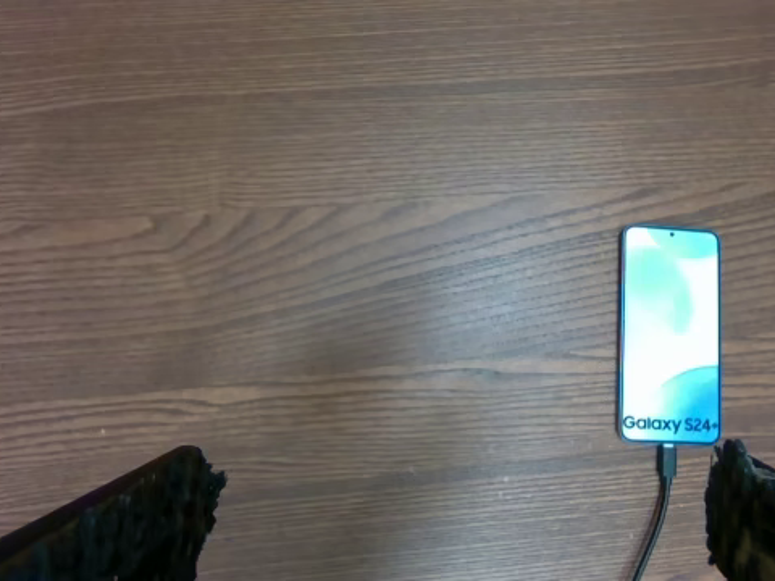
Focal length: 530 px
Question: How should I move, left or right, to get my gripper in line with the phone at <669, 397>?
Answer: Right.

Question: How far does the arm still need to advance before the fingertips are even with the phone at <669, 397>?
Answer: 0.235 m.

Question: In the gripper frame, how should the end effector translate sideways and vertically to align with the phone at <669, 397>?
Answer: Right: 0.145 m, down: 0.163 m.

